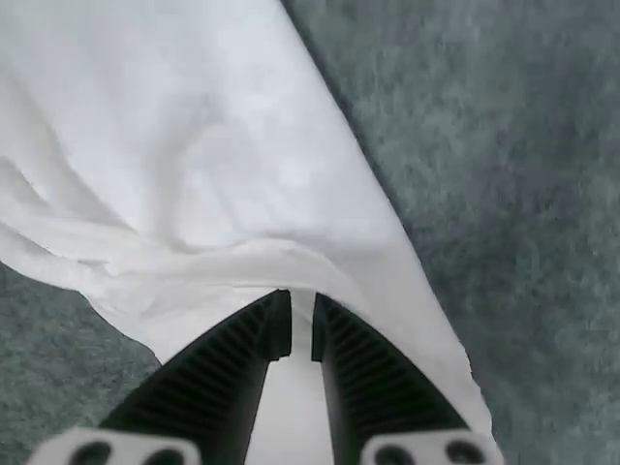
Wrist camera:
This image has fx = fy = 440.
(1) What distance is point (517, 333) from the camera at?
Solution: ~19.1 centimeters
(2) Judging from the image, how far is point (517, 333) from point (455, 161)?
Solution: ~8.4 centimeters
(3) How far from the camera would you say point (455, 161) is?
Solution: ~16.1 centimeters
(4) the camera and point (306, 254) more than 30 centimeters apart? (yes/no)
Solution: no
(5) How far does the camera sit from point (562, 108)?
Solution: ~15.7 centimeters
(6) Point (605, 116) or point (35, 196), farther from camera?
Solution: point (605, 116)
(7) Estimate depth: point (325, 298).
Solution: ~13.2 centimeters
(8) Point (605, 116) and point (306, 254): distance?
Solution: ~12.0 centimeters
